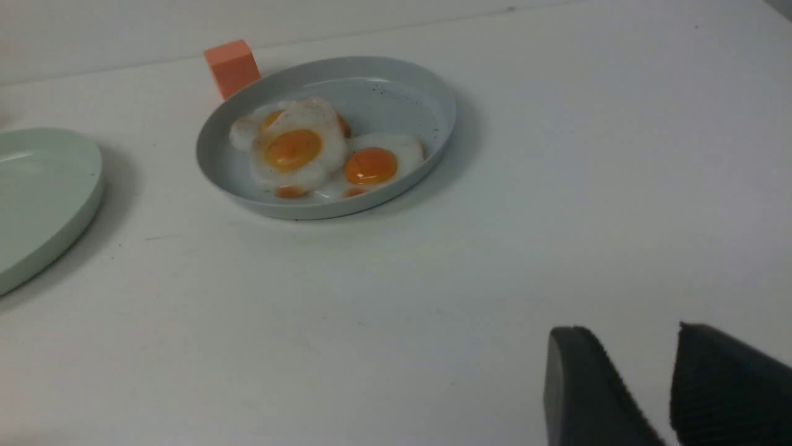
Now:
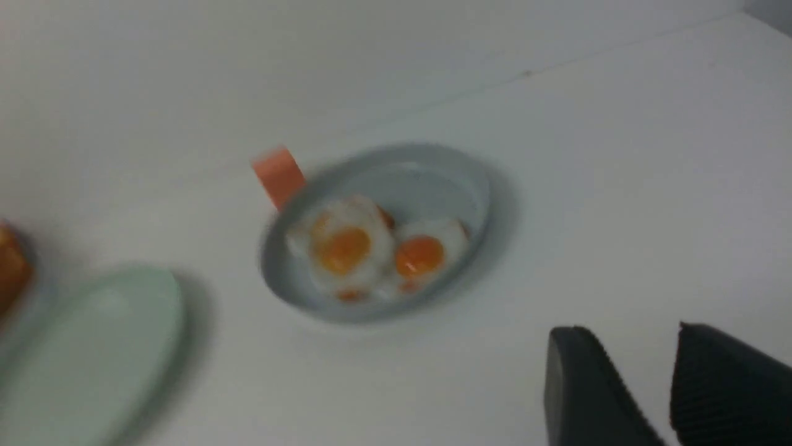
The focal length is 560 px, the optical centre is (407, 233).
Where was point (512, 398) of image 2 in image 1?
[443, 314]
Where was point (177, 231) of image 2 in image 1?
[112, 106]
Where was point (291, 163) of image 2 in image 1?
[247, 57]
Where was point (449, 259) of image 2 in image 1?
[402, 173]
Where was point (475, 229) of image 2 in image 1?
[434, 149]
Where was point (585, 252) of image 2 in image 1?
[541, 187]
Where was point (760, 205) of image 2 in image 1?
[719, 169]
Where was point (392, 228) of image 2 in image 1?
[348, 137]
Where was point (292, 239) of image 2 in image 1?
[236, 132]
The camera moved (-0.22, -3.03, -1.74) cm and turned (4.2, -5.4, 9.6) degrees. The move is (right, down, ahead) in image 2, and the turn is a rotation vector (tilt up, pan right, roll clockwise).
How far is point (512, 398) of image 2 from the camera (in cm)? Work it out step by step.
Same point in image 1: (443, 314)
Lens distortion: small
Without the rotation = (443, 314) rotated by (-4.2, 5.4, -9.6) degrees = (514, 346)
Parallax in y = 346 − 398 = -52 px
Pixels from centre = 346 − 233 = 113 px
Depth = (focal length × move down − pixels from centre × move ahead) ÷ parallax = (560 × (-3.03) − 113 × (-1.74)) ÷ (-52) = (-1696.8 − (-196.62)) ÷ (-52) = -1500.18 ÷ (-52) = 28.8 cm
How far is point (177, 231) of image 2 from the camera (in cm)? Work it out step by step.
Same point in image 1: (112, 106)
Lens distortion: small
Without the rotation = (112, 106) rotated by (-4.2, 5.4, -9.6) degrees = (166, 197)
Parallax in y = 197 − 231 = -34 px
Pixels from centre = 197 − 233 = -36 px
Depth = (focal length × move down − pixels from centre × move ahead) ÷ parallax = (560 × (-3.03) − (-36) × (-1.74)) ÷ (-34) = (-1696.8 − 62.64) ÷ (-34) = -1759.44 ÷ (-34) = 51.7 cm
